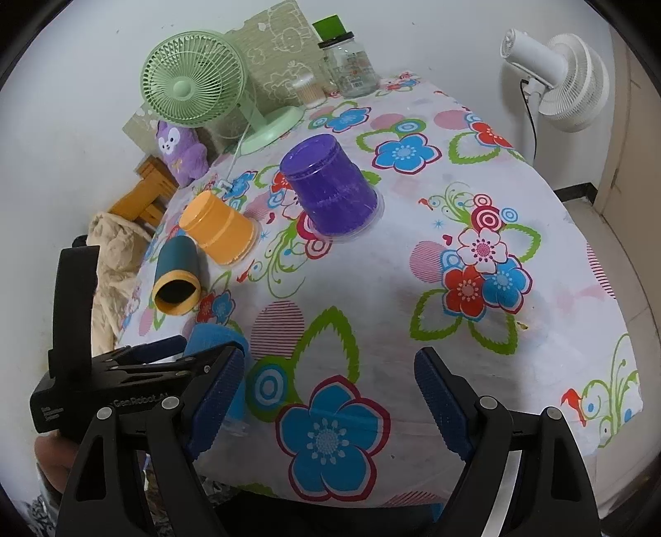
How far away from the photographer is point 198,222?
239 mm

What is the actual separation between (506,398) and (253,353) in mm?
204

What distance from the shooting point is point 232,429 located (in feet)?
0.593

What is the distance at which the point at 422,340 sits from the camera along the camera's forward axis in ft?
0.523

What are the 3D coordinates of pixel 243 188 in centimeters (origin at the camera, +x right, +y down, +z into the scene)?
(-14.2, -15.7, 39.3)

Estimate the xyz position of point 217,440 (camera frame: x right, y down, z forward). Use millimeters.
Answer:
(-101, 145, 185)

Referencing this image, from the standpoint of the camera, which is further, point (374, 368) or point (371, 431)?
point (374, 368)

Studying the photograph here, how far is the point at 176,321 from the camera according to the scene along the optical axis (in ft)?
0.982

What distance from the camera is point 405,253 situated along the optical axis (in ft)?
0.650

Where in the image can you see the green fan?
(198,86)

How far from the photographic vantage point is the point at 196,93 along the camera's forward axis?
1.013 ft

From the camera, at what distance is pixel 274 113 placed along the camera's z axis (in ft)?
1.642

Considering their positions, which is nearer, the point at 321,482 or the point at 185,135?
the point at 321,482

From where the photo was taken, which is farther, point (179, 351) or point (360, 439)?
point (179, 351)

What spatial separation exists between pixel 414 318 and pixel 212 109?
0.484m

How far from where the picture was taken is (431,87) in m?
0.328

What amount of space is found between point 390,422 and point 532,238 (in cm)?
17.3

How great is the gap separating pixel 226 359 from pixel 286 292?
136 millimetres
